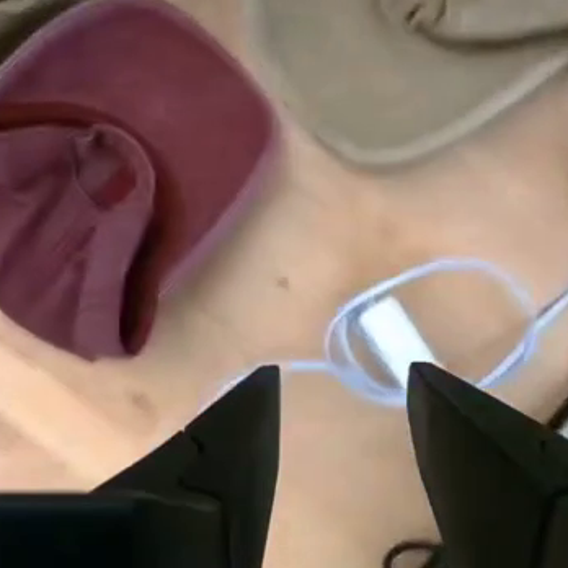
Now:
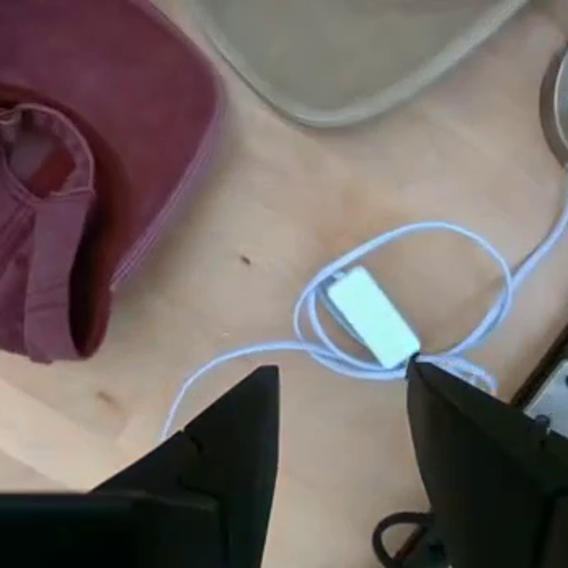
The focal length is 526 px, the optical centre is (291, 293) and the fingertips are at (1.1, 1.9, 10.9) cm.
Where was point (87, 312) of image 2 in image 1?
[134, 317]
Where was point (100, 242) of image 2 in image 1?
[151, 254]
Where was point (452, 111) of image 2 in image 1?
[491, 160]
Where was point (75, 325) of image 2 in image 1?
[124, 326]
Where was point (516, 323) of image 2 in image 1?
[539, 366]
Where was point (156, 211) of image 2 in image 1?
[206, 230]
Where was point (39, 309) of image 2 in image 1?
[91, 310]
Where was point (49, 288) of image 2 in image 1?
[103, 291]
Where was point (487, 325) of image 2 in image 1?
[510, 364]
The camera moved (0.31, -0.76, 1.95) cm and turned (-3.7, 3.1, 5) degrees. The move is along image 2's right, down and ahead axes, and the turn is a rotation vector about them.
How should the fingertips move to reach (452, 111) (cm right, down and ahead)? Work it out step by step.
In image 1: (491, 160)
Lens distortion: small
Corrected for the turn = (491, 160) rotated by (3.7, -3.1, -5) degrees = (449, 110)
Disparity in x = 449 - 452 = -3 px, too small to triangulate
Depth by eye ≈ 30.5 cm
Right of the camera = (x - centre x) · depth / focal length = (452 - 291) · 30.5 / 526 = 9.3 cm
Down from the camera = (y - centre y) · depth / focal length = (111 - 293) · 30.5 / 526 = -10.6 cm
Offset = (right, down, depth) - fingertips = (9.3, -10.6, 30.5) - (1.1, 1.9, 10.9) = (8.2, -12.5, 19.6) cm
Between the fingers? no
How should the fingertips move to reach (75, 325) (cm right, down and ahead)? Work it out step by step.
In image 1: (124, 326)
Lens distortion: small
Corrected for the turn = (124, 326) rotated by (3.7, -3.1, -5) degrees = (95, 308)
Disparity in x = 95 - 75 = 20 px
Pixels from centre = 95 - 291 = -196 px
Depth = (focal length · move right - pixels from centre · move ahead) / disparity = (526 · 0.31 - (-196) · 1.95) / 20 = (163.06 - (-382.2)) / 20 = 545.26 / 20 = 27.3 cm
Right of the camera = (x - centre x) · depth / focal length = (75 - 291) · 27.3 / 526 = -11.2 cm
Down from the camera = (y - centre y) · depth / focal length = (325 - 293) · 27.3 / 526 = 1.7 cm
Offset = (right, down, depth) - fingertips = (-11.2, 1.7, 27.3) - (1.1, 1.9, 10.9) = (-12.3, -0.2, 16.4) cm
Between the fingers? no
